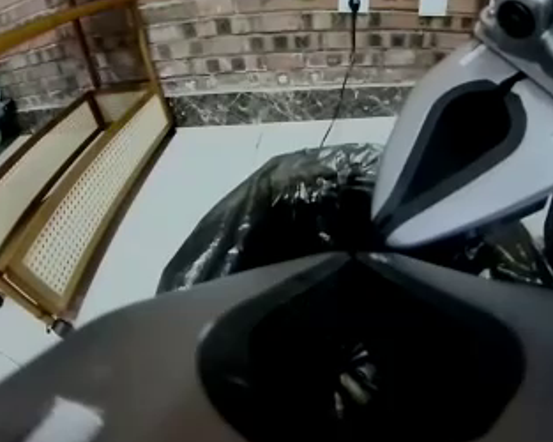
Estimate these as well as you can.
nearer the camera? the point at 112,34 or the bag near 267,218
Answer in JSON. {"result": "bag near 267,218"}
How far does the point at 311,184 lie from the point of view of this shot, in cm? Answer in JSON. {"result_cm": 22.9}
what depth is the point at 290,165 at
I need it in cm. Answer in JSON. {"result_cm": 23.8}
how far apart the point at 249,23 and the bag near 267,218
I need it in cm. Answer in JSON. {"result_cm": 66.7}
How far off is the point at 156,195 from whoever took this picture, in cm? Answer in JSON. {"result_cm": 70.4}
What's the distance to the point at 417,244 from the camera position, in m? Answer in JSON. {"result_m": 0.108}
